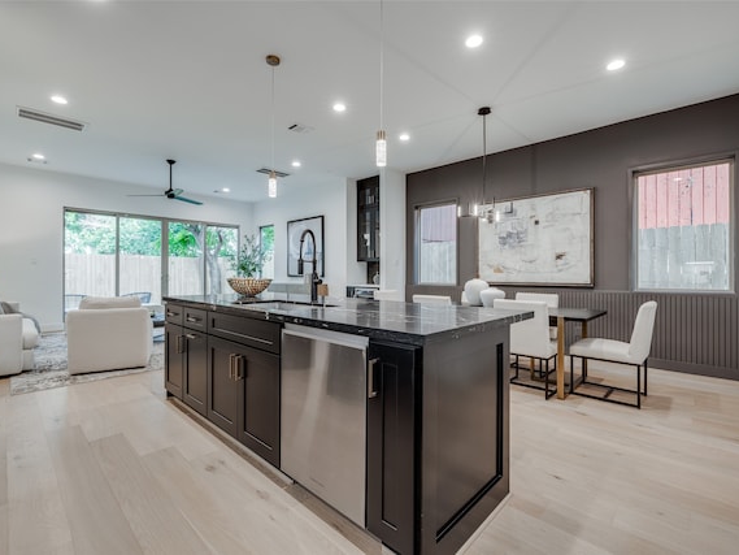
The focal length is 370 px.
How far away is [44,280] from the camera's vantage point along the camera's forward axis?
6207 millimetres

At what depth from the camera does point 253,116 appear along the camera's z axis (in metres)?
4.02

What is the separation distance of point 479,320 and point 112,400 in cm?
310

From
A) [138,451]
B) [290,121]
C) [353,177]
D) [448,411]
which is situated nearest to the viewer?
[448,411]

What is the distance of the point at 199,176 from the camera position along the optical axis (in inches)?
260

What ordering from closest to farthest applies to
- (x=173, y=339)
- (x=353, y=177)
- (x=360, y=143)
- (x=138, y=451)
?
(x=138, y=451) → (x=173, y=339) → (x=360, y=143) → (x=353, y=177)

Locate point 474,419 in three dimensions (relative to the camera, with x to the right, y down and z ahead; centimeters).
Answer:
(44, 59, 158)

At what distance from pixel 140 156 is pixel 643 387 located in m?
6.79

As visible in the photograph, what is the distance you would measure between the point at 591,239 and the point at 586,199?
493 millimetres

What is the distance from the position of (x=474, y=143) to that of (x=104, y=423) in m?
4.95

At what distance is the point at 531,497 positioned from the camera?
1.82m

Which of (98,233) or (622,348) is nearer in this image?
(622,348)

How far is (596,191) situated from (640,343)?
228cm

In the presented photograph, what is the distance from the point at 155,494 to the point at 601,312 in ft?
12.3

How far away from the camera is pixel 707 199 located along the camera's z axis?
12.9 feet

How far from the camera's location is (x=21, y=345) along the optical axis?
3688mm

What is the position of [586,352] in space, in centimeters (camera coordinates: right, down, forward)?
(183, 64, 322)

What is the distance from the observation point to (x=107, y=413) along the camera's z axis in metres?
2.76

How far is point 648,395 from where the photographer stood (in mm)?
3288

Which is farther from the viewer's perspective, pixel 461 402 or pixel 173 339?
pixel 173 339

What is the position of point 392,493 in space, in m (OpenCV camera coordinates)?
(0.08, 0.78, 1.36)

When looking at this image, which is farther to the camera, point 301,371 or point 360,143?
point 360,143

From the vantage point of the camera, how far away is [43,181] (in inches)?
244
